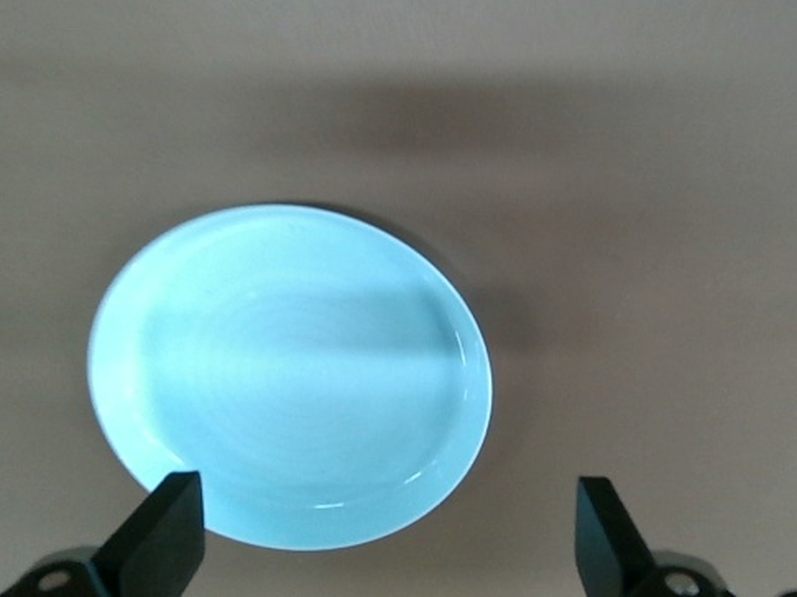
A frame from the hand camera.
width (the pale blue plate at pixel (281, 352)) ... 0.189 meters.
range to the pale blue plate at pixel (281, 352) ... 0.307 meters.
